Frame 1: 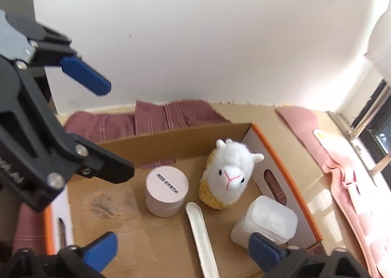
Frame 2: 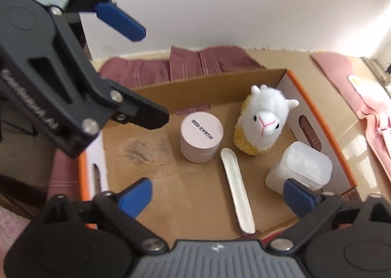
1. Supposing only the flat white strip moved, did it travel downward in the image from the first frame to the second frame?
No
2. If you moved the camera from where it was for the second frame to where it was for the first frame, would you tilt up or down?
Up
